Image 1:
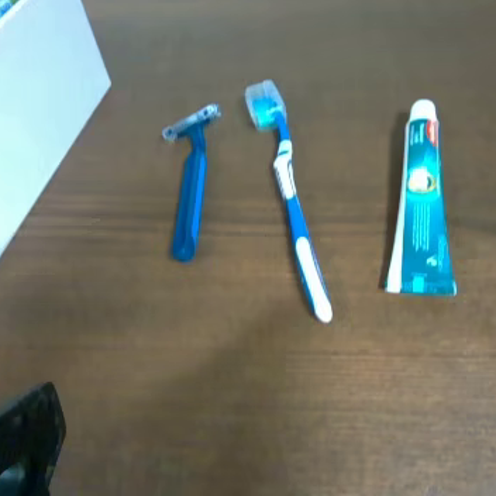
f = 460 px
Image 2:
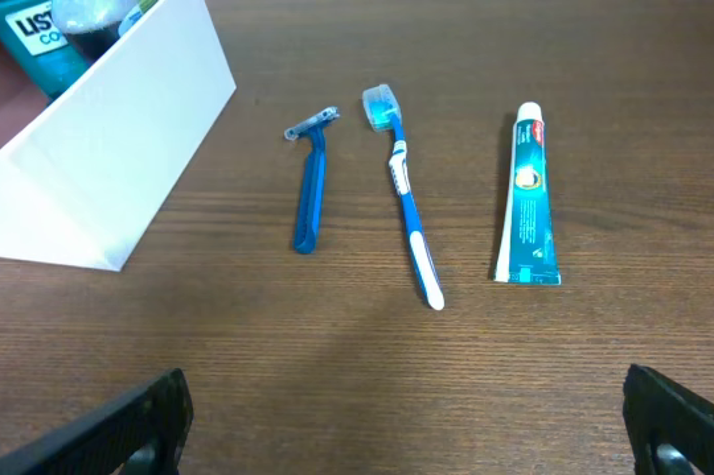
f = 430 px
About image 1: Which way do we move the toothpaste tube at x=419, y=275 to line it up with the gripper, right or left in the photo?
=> Left
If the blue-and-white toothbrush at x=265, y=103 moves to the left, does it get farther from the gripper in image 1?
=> Yes
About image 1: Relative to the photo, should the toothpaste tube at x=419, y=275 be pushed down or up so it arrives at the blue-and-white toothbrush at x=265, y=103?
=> Up
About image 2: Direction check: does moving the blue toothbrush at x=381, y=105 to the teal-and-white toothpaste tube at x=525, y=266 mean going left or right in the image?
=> Right
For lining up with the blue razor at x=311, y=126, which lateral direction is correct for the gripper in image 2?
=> Left
